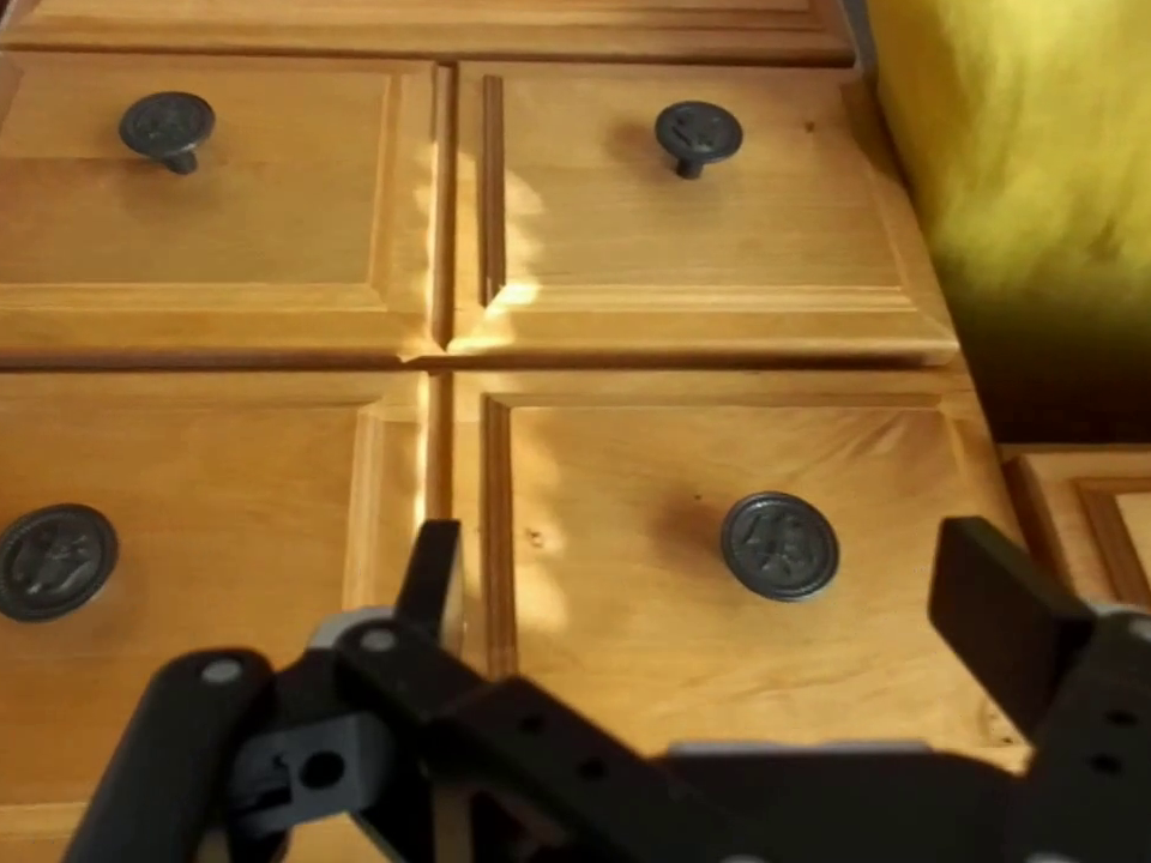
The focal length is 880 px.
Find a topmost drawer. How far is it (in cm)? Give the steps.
Location: (669, 34)
Edges: (2, 32), (847, 32)
Size in pixels = 847 - 2 = 845 px
Real size ~ 34.4 cm
Distance = focal length * real size / size in pixels = 880 * 34.4 / 845 = 35.8 cm
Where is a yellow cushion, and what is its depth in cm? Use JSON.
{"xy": [1095, 115], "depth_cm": 28.4}
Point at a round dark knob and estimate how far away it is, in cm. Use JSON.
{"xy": [695, 124], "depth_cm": 30.9}
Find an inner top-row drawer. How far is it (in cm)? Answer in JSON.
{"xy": [408, 211], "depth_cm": 31.0}
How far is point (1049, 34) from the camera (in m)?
0.270
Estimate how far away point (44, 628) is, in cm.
22.5
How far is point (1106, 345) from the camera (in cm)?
37.5
